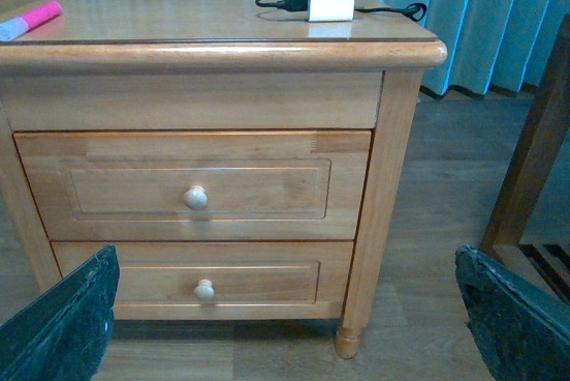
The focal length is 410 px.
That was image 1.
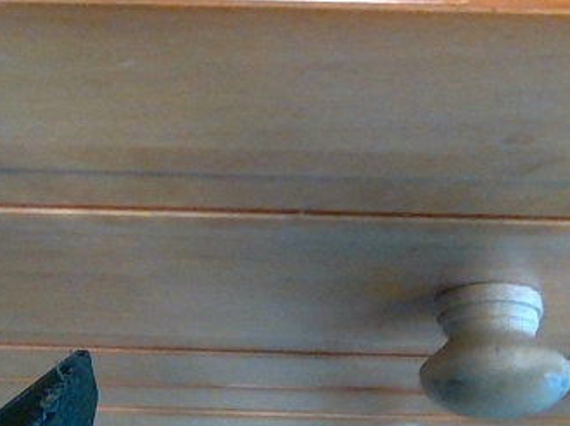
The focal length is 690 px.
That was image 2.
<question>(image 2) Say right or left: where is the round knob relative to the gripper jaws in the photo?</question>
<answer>Right.</answer>
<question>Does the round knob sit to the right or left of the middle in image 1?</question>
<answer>Left.</answer>
